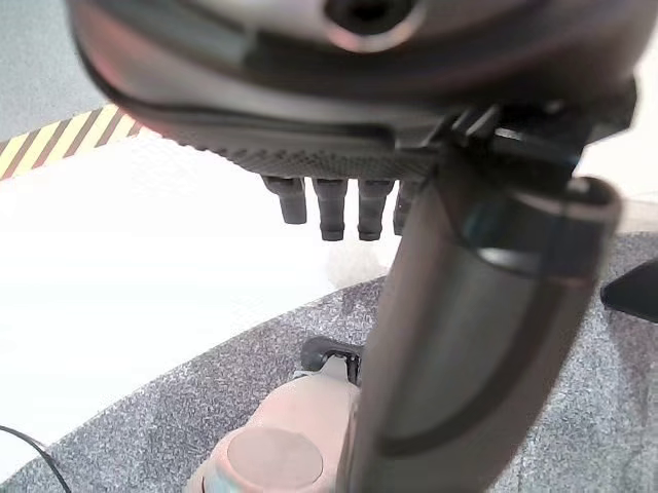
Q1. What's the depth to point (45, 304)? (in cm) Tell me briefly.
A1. The depth is 51.7 centimeters.

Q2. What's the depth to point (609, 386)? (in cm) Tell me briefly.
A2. The depth is 52.0 centimeters.

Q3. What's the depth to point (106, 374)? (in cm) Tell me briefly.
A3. The depth is 50.0 centimeters.

